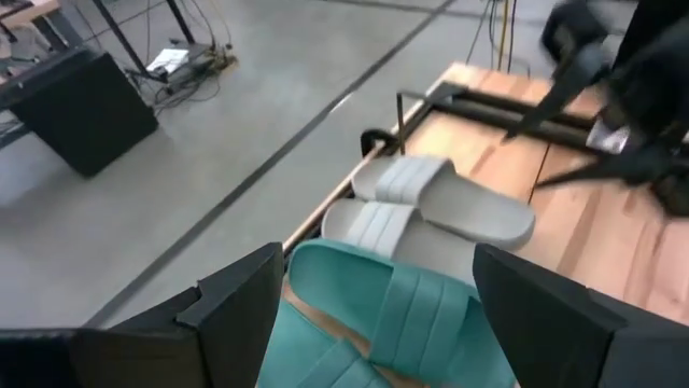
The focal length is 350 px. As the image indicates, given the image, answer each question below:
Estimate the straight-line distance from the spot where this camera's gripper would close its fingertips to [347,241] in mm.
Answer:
347

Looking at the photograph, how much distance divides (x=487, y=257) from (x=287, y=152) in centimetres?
208.1

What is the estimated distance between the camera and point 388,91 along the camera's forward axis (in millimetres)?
2356

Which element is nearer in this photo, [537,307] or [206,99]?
[537,307]

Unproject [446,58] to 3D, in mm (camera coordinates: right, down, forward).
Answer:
(709, -987, 2497)

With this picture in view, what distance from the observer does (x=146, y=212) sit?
6.565 feet

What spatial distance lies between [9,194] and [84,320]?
1.43 metres

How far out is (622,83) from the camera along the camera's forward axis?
0.870 ft

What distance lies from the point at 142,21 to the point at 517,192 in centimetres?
443.5

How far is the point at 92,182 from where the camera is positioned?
89.58 inches

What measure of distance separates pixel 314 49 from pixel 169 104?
1.26 meters

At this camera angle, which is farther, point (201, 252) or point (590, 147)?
point (201, 252)

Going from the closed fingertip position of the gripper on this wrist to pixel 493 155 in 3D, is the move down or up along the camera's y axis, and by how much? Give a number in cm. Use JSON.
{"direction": "up", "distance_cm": 9.0}

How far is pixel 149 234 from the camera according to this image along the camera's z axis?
1888 mm

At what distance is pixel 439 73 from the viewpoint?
2382 millimetres

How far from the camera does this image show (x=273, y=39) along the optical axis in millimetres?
3176

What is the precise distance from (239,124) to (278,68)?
2.318 ft

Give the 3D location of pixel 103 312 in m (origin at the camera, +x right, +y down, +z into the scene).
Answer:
(-1.138, 0.540, 1.612)

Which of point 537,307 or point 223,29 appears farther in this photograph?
point 223,29

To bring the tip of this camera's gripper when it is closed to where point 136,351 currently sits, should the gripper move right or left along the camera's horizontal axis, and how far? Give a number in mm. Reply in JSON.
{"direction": "left", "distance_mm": 37}

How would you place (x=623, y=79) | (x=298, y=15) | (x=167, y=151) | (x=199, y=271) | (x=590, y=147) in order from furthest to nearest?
(x=298, y=15)
(x=167, y=151)
(x=199, y=271)
(x=590, y=147)
(x=623, y=79)

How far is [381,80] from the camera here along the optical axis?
2.46 metres

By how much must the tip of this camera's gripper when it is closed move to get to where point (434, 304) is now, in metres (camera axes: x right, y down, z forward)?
(0.072, 0.083, 0.220)

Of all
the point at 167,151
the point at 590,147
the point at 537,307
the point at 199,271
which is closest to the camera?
the point at 537,307

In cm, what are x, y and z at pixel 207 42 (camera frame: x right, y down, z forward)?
(-123.6, -135.2, 305.3)

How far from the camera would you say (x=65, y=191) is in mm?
2264

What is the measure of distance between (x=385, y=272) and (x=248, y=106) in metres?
2.41
